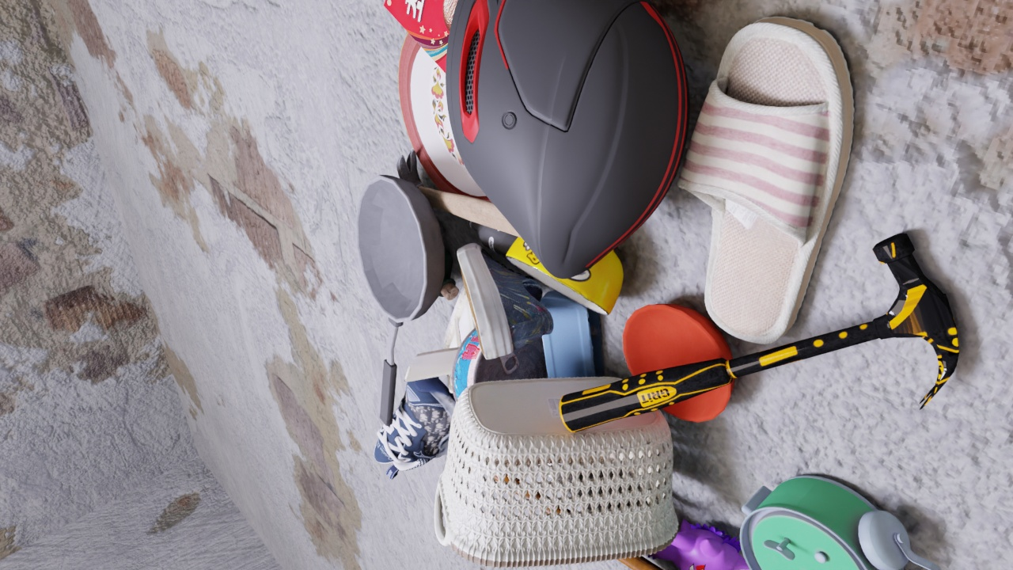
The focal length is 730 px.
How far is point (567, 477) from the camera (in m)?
0.67
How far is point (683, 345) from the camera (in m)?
0.67
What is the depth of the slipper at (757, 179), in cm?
55.8
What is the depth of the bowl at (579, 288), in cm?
71.4
